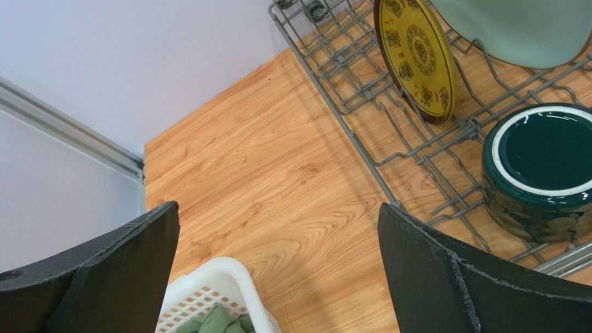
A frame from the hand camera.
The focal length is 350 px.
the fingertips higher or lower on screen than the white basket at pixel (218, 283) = higher
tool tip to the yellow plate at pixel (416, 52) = 28.7 cm
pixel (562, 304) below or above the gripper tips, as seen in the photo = below
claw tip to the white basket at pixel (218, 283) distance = 21.6 cm
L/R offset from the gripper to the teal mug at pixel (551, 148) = right 18.9 cm
